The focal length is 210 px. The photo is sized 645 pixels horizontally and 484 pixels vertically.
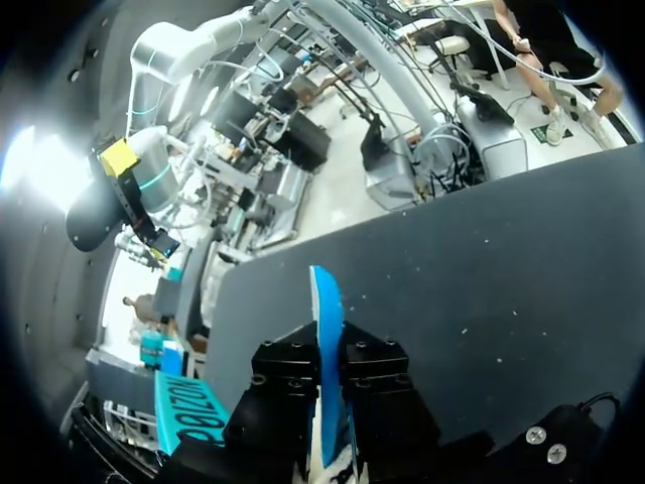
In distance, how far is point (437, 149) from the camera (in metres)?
0.80

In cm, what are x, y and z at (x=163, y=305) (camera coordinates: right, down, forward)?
(-159.1, 55.0, 155.2)

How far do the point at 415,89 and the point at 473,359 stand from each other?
887 millimetres

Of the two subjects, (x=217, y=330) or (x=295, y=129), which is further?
(x=295, y=129)

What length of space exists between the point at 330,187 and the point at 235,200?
208.5 centimetres

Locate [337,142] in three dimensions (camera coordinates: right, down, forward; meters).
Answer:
(0.091, -1.120, 2.077)

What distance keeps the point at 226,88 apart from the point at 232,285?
18.095ft

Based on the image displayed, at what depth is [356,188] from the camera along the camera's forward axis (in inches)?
60.43

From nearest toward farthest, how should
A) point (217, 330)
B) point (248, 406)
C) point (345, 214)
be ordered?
point (248, 406) < point (217, 330) < point (345, 214)

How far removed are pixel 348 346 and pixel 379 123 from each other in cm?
107.5

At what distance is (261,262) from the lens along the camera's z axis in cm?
44.6

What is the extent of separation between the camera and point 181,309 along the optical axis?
1.24 metres

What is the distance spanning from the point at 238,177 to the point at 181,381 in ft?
6.37

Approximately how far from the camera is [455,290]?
0.510 feet

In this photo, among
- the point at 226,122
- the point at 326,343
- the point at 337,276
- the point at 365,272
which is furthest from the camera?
the point at 226,122

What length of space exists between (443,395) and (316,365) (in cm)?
12.8

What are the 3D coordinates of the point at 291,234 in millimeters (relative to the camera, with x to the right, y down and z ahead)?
(-316, -116, 1817)

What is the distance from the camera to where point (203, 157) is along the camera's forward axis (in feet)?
5.14

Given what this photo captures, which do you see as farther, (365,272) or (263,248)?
(263,248)

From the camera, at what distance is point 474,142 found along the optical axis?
643mm

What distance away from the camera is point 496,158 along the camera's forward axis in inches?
23.44

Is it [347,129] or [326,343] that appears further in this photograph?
[347,129]

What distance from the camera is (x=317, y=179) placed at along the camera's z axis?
6.610 ft
